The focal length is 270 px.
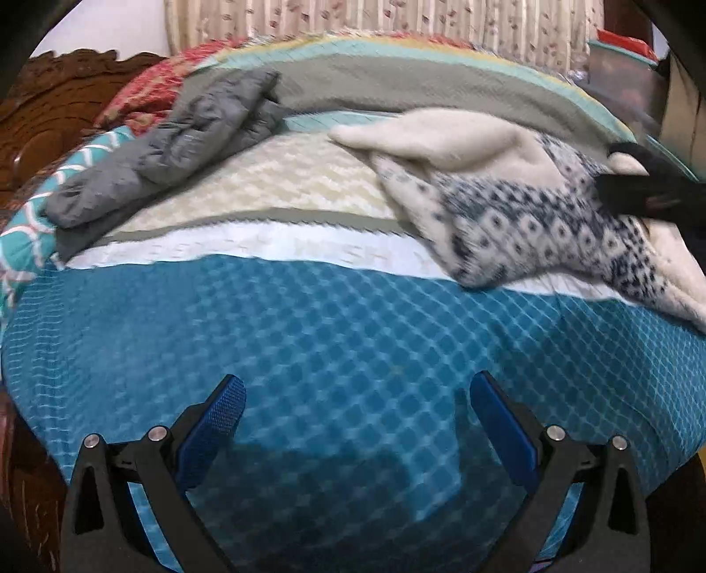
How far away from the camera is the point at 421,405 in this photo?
4.49 inches

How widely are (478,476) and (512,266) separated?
0.130 metres

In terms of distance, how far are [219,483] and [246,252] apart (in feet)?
0.513

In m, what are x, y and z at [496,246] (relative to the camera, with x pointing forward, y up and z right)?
(0.159, 0.034, 0.094)

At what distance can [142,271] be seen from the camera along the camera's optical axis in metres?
0.191

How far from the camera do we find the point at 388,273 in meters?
0.169

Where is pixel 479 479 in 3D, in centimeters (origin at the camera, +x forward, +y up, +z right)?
(8.8, -7.8, 5.4)

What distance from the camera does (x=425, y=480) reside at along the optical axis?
0.091 metres

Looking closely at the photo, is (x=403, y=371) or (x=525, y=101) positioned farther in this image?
(x=525, y=101)

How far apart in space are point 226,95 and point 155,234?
0.837ft

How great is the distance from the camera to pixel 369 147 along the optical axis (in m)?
0.273

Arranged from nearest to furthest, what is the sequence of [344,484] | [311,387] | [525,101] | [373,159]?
[344,484] < [311,387] < [373,159] < [525,101]

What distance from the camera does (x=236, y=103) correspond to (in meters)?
0.302

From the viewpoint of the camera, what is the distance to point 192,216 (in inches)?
9.52

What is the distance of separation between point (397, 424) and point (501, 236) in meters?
0.133

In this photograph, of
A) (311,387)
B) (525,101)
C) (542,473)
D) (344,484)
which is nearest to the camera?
(542,473)

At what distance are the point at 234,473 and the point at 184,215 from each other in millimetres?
261

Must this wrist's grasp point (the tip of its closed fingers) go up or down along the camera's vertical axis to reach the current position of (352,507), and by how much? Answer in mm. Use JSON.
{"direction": "down", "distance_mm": 49}

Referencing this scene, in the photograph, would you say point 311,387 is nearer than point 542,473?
No

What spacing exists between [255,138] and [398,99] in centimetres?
28.4

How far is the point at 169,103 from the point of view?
0.431 m

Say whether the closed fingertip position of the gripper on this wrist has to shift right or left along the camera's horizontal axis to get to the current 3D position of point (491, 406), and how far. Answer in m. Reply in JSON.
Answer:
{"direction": "right", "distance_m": 0.052}

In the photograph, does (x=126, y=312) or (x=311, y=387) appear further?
(x=126, y=312)

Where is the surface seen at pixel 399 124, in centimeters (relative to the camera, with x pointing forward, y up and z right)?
(26.4, 19.8, 5.3)

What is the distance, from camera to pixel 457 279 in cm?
16.5

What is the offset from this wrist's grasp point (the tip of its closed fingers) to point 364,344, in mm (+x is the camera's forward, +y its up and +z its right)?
(6, 11, 6)

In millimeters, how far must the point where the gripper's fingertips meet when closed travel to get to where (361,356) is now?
7
